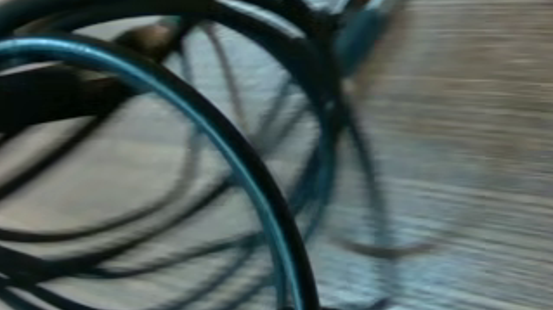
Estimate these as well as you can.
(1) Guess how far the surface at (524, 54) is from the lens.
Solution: around 0.151 meters
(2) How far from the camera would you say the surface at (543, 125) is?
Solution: around 0.152 meters
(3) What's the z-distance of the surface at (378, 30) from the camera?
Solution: around 0.175 meters
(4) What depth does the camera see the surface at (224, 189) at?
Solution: around 0.235 meters
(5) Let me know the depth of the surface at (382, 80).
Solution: around 0.179 meters
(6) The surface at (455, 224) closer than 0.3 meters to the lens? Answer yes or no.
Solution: yes
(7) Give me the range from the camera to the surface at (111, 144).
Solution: around 0.273 meters
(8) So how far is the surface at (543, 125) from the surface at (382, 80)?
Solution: around 0.051 meters
